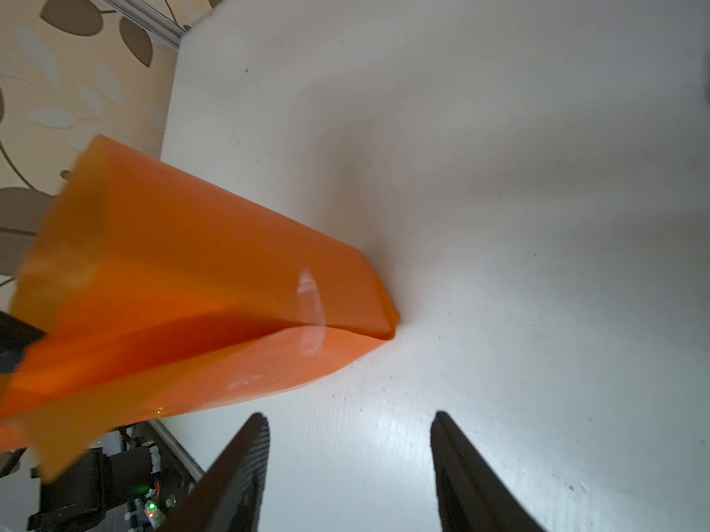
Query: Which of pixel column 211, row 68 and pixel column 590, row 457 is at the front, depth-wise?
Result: pixel column 590, row 457
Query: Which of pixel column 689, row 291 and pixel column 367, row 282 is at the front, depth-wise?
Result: pixel column 689, row 291
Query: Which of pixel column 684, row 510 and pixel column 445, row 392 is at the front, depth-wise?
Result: pixel column 684, row 510
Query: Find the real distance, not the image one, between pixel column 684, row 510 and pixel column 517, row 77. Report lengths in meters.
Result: 0.248 m
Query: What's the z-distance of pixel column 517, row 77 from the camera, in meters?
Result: 0.212 m
